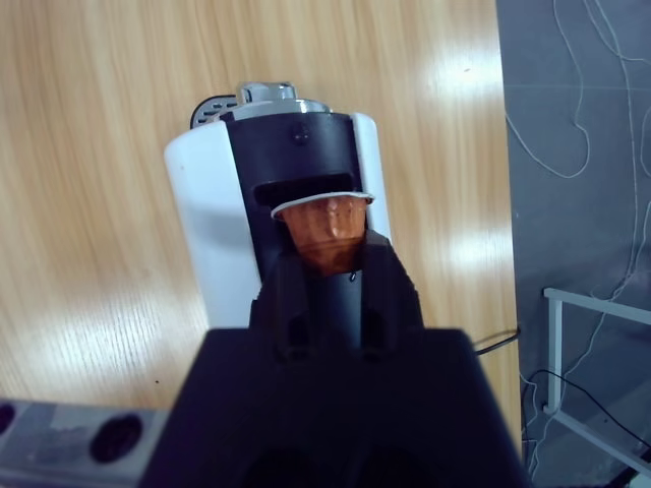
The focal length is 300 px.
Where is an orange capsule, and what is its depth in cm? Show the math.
Location: (324, 232)
Endpoints: (321, 194), (326, 275)
Size in the image = sqrt((326 - 321)^2 + (275 - 194)^2) = 81 px
Physical size: about 2.8 cm
Distance = focal length * physical size / size in the image = 300 * 2.8 / 81 = 10.4 cm
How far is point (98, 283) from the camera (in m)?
0.28
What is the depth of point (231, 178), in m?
0.11
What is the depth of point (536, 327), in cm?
161.2
